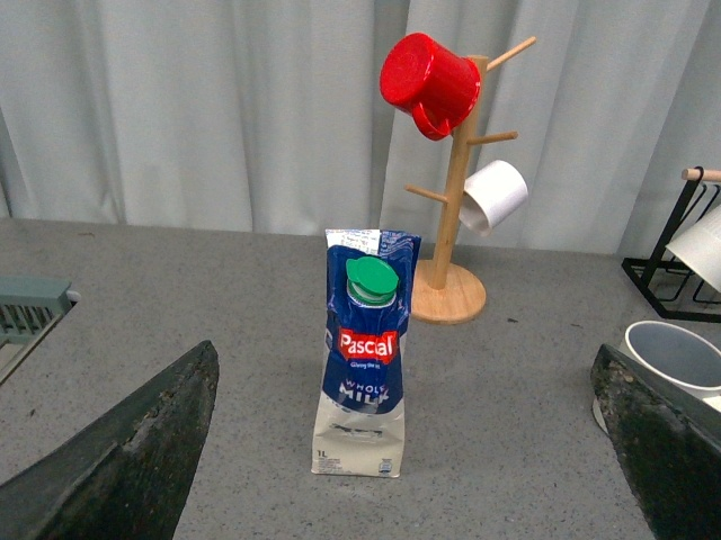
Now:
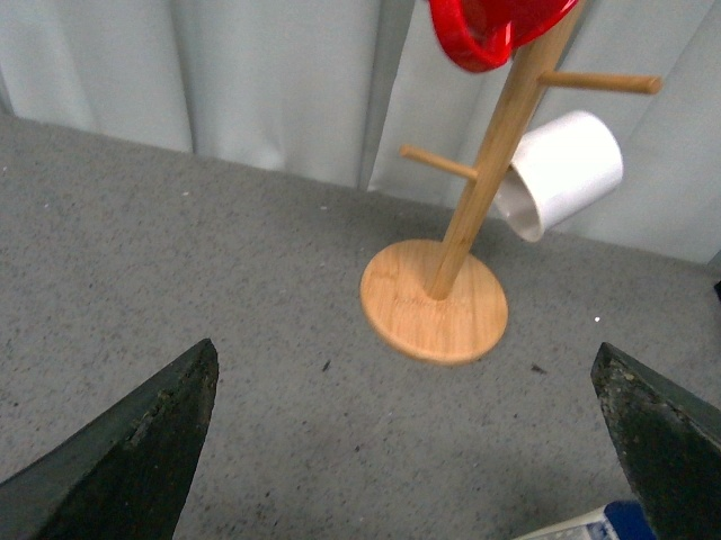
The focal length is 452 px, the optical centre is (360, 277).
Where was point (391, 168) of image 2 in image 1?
[391, 219]
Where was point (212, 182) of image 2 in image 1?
[272, 246]
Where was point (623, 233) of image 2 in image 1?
[553, 241]
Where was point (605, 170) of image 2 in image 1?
[517, 188]
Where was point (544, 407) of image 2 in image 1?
[520, 339]
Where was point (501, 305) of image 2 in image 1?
[481, 289]
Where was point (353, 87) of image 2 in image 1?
[361, 171]
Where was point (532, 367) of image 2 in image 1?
[508, 319]
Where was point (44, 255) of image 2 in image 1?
[180, 297]
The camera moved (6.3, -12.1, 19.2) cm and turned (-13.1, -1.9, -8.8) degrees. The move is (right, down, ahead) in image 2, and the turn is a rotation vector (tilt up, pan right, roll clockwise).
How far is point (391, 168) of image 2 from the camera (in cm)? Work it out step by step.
Same point in image 1: (391, 219)
Lens distortion: small
Without the rotation = (391, 219) rotated by (13.1, 1.9, 8.8) degrees = (426, 116)
Disparity in y = 116 − 168 = -52 px
Pixels from centre = 116 − 277 = -161 px
Depth = (focal length × move down − pixels from centre × move ahead) / disparity = (452 × (-12.1) − (-161) × 19.2) / (-52) = (-5469.2 − (-3091.2)) / (-52) = -2378 / (-52) = 45.7 cm
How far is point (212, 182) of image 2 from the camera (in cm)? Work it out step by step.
Same point in image 1: (272, 246)
Lens distortion: small
Without the rotation = (272, 246) rotated by (13.1, 1.9, 8.8) degrees = (298, 127)
Disparity in x = 298 − 212 = 86 px
Pixels from centre = 298 − 360 = -62 px
Depth = (focal length × move right − pixels from centre × move ahead) / disparity = (452 × 6.3 − (-62) × 19.2) / 86 = (2847.6 − (-1190.4)) / 86 = 4038 / 86 = 47.0 cm
